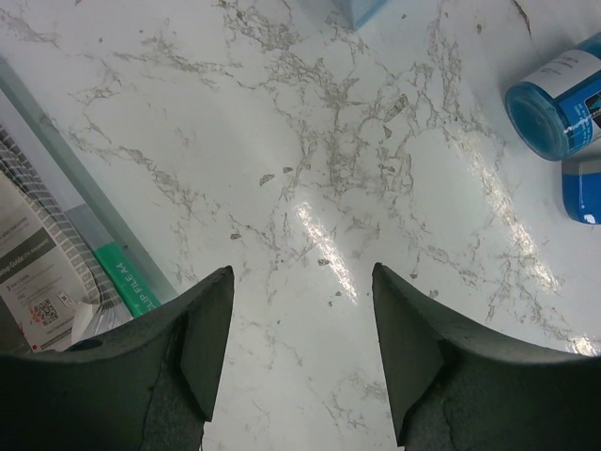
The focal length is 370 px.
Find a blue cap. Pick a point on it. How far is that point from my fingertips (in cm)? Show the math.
Where the fingertips would meet: at (301, 273), depth ~ 14.9 cm
Blue cap: at (580, 176), depth ~ 28.0 cm
Ahead = object depth - fingertip depth = 28.0 - 14.9 = 13.1 cm
Right of the fingertips ~ 21.3 cm
Down from the fingertips ~ -5.8 cm
Straight-line distance = sqrt(ahead**2 + right**2 + down**2) = sqrt(13.1**2 + 21.3**2 + (-5.8)**2) = 25.7 cm
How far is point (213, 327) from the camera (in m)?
0.12
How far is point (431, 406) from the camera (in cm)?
7.9
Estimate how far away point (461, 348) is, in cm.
6.8
